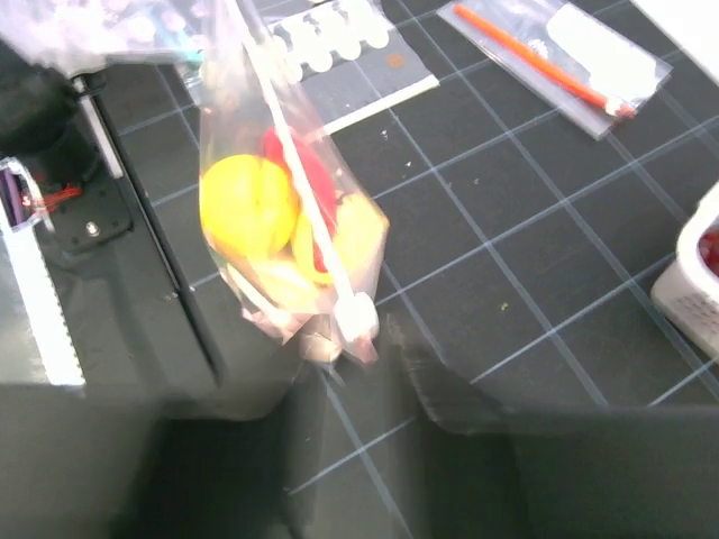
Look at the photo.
Left or right of the claw is the white perforated basket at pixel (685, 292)? Tell me briefly.
=> Easy: right.
In gripper-forward terms, how far away is the white perforated basket from the tips? Tell me briefly.
=> Roughly 15.5 cm ahead of the tips.
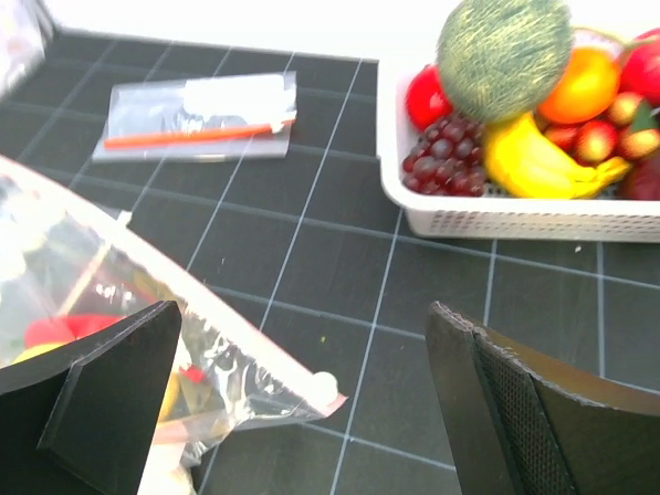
Left or right of the claw is the orange at pixel (585, 91)? Tell me briefly.
=> Easy: right.
In gripper-forward terms, how far away is the white perforated basket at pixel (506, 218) from the tips? Tell me briefly.
=> Roughly 20.7 cm ahead of the tips.
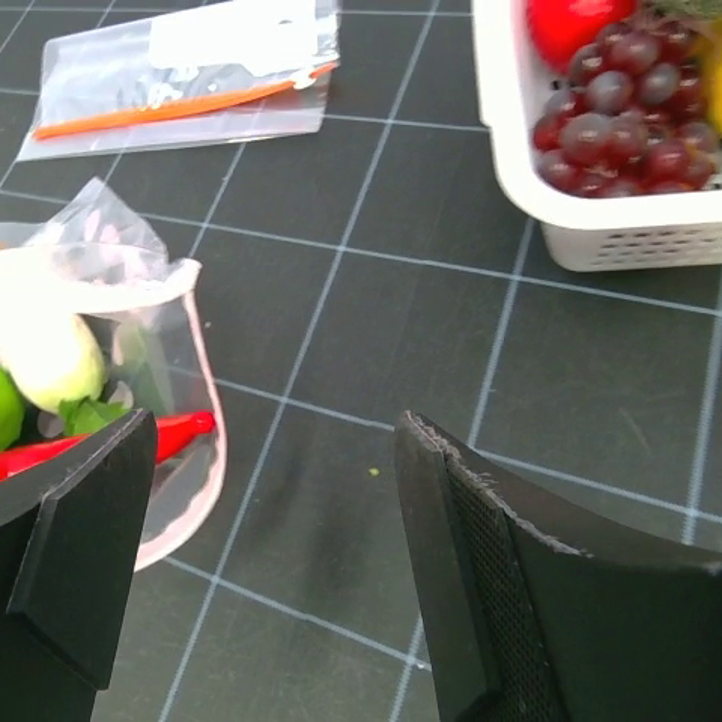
Left or right of the claw is the dark red pepper at pixel (179, 429)? Tell me briefly.
=> Easy: left.
In gripper-forward terms, how far away is the dark red pepper at pixel (179, 429) from the tips? Tell me briefly.
=> Roughly 5.9 cm ahead of the tips.
